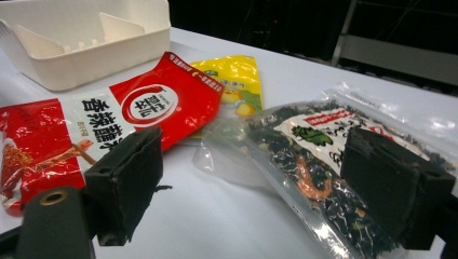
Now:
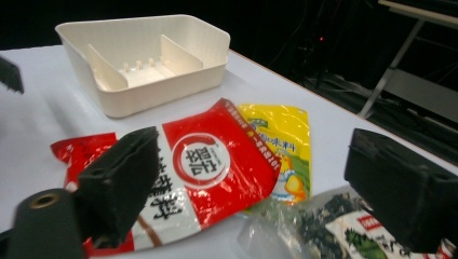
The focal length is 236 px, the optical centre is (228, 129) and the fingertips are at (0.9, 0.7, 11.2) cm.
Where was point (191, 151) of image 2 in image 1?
[140, 101]
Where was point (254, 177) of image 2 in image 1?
[201, 105]
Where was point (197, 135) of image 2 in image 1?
[144, 88]
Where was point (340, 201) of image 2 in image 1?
[288, 110]
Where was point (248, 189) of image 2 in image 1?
[196, 115]
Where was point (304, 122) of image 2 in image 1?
[251, 65]
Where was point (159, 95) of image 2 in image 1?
[103, 63]
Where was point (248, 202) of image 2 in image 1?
[197, 125]
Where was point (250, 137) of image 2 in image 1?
[195, 76]
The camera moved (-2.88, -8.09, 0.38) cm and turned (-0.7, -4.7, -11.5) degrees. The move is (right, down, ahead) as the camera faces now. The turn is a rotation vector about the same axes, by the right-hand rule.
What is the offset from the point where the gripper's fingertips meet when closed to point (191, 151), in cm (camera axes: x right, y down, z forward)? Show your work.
Same point in image 1: (140, 101)
Lens distortion: small
Corrected for the turn = (140, 101) rotated by (0.7, 4.7, 11.5) degrees = (169, 84)
Shift in y = 84 − 151 = -67 px
Pixels from centre = 84 − 129 = -45 px
Depth = (focal length × move down − pixels from centre × move ahead) ÷ shift = (236 × (-8.09) − (-45) × 0.38) ÷ (-67) = (-1909.24 − (-17.1)) ÷ (-67) = -1892.14 ÷ (-67) = 28.2 cm
Right of the camera = (x − centre x) × depth ÷ focal length = (191 − 228) × 28.2 ÷ 236 = -4.4 cm
Down from the camera = (y − centre y) × depth ÷ focal length = (151 − 129) × 28.2 ÷ 236 = 2.6 cm
From the fingertips = (right, down, depth) − fingertips = (-4.4, 2.6, 28.2) − (0.9, 0.7, 11.2) = (-5.3, 1.9, 17.0) cm
Between the fingers? no
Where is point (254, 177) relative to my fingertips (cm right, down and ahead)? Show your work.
Same point in image 1: (201, 105)
Lens distortion: small
Corrected for the turn = (201, 105) rotated by (0.7, 4.7, 11.5) degrees = (226, 99)
Shift in y = 99 − 177 = -78 px
Pixels from centre = 99 − 129 = -30 px
Depth = (focal length × move down − pixels from centre × move ahead) ÷ shift = (236 × (-8.09) − (-30) × 0.38) ÷ (-78) = (-1909.24 − (-11.4)) ÷ (-78) = -1897.84 ÷ (-78) = 24.3 cm
Right of the camera = (x − centre x) × depth ÷ focal length = (254 − 228) × 24.3 ÷ 236 = 2.7 cm
Down from the camera = (y − centre y) × depth ÷ focal length = (177 − 129) × 24.3 ÷ 236 = 4.9 cm
From the fingertips = (right, down, depth) − fingertips = (2.7, 4.9, 24.3) − (0.9, 0.7, 11.2) = (1.8, 4.2, 13.1) cm
Between the fingers? no
